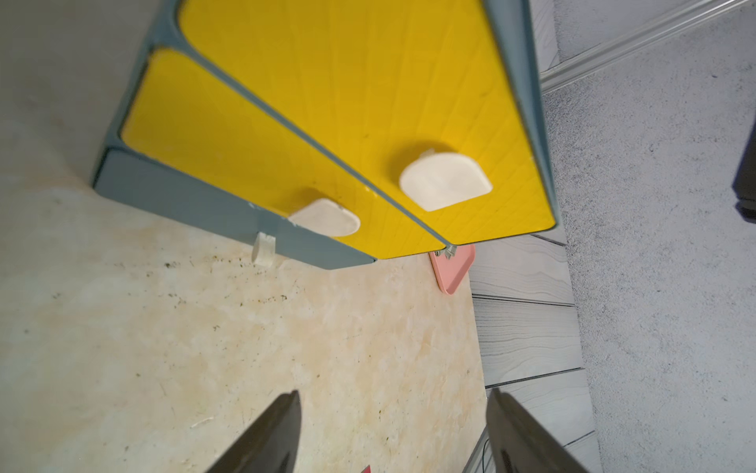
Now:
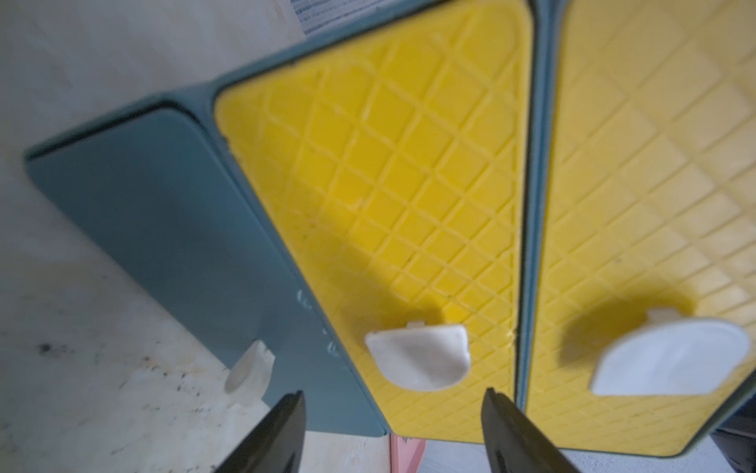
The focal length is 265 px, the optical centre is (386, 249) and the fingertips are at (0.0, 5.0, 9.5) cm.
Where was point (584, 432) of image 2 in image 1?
[479, 229]
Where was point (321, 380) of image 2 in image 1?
[307, 243]
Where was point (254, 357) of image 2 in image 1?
[259, 241]
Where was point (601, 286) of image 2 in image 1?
[375, 151]
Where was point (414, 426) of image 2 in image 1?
[383, 251]
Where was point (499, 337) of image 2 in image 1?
[364, 192]
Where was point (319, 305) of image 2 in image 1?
[262, 207]
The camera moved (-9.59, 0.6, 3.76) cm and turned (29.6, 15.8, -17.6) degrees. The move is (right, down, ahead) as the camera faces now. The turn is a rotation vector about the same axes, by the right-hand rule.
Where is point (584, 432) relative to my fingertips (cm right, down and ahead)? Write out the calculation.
Same point in image 1: (479, 229)
Lens distortion: small
Without the rotation = (479, 229) rotated by (-29.6, -15.8, 17.6) degrees = (388, 391)
Disparity in x = 388 − 584 = -196 px
Pixels from centre = 388 − 386 = 2 px
Depth = (focal length × move right − pixels from centre × move ahead) / disparity = (265 × (-9.59) − 2 × 3.76) / (-196) = (-2541.35 − 7.52) / (-196) = -2548.87 / (-196) = 13.0 cm
Right of the camera ≈ 9.7 cm
Down from the camera ≈ 8.4 cm
Offset = (right, down, depth) − fingertips = (9.7, 8.4, 13.0) − (0.0, 5.0, 9.5) = (9.7, 3.4, 3.5) cm
Is that point where the fingertips would close? no
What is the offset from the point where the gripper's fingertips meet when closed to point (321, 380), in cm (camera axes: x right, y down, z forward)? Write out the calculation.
Same point in image 1: (307, 243)
Lens distortion: small
Without the rotation = (307, 243) rotated by (-29.6, -15.8, 17.6) degrees = (185, 354)
Disparity in x = 185 − 321 = -136 px
Pixels from centre = 185 − 386 = -201 px
Depth = (focal length × move right − pixels from centre × move ahead) / disparity = (265 × (-9.59) − (-201) × 3.76) / (-136) = (-2541.35 − (-755.76)) / (-136) = -1785.59 / (-136) = 13.1 cm
Right of the camera ≈ -3.2 cm
Down from the camera ≈ 6.1 cm
Offset = (right, down, depth) − fingertips = (-3.2, 6.1, 13.1) − (0.0, 5.0, 9.5) = (-3.2, 1.1, 3.6) cm
Is that point where the fingertips would close? no
